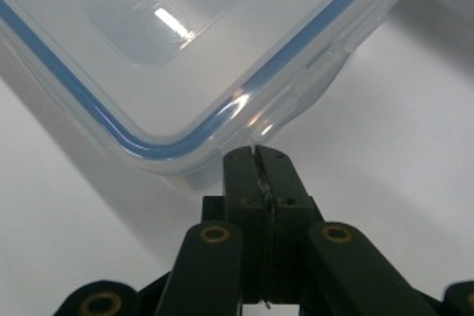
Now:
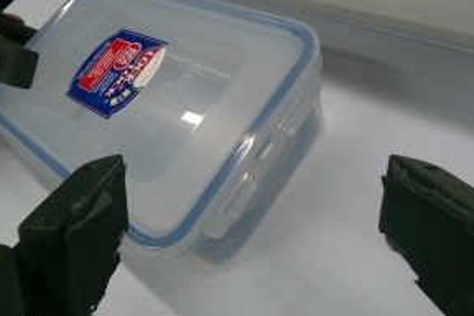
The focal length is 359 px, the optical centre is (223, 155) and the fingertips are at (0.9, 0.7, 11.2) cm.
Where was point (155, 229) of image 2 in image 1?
[148, 132]
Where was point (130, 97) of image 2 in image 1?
out of view
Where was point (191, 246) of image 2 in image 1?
[195, 164]
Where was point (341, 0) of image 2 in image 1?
out of view
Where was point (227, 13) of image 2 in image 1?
out of view
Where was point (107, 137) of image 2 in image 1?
out of view
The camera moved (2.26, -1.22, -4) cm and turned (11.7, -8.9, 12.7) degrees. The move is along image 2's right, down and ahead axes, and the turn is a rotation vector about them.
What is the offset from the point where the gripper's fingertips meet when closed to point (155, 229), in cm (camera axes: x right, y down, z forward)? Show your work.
Same point in image 1: (148, 132)
Lens distortion: small
Corrected for the turn = (148, 132) rotated by (-11.7, 8.9, -12.7) degrees = (209, 216)
Disparity in x = 209 − 155 = 54 px
Pixels from centre = 209 − 223 = -14 px
Depth = (focal length × move right − pixels from centre × move ahead) ÷ disparity = (359 × 2.26 − (-14) × (-4)) ÷ 54 = (811.34 − 56) ÷ 54 = 755.34 ÷ 54 = 14.0 cm
Right of the camera = (x − centre x) × depth ÷ focal length = (155 − 223) × 14.0 ÷ 359 = -2.7 cm
Down from the camera = (y − centre y) × depth ÷ focal length = (229 − 155) × 14.0 ÷ 359 = 2.9 cm
From the fingertips = (right, down, depth) − fingertips = (-2.7, 2.9, 14.0) − (0.9, 0.7, 11.2) = (-3.6, 2.2, 2.8) cm
If I closed now, would that point be between the fingertips? no
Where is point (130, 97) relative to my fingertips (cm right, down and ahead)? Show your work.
Same point in image 1: out of view, so can't triangulate
Estimated depth ≈ 17.8 cm
Right of the camera = (x − centre x) × depth ÷ focal length = (130 − 223) × 17.8 ÷ 359 = -4.6 cm
Down from the camera = (y − centre y) × depth ÷ focal length = (97 − 155) × 17.8 ÷ 359 = -2.9 cm
From the fingertips = (right, down, depth) − fingertips = (-4.6, -2.9, 17.8) − (0.9, 0.7, 11.2) = (-5.5, -3.6, 6.6) cm
If I closed now, would that point be between the fingertips? no
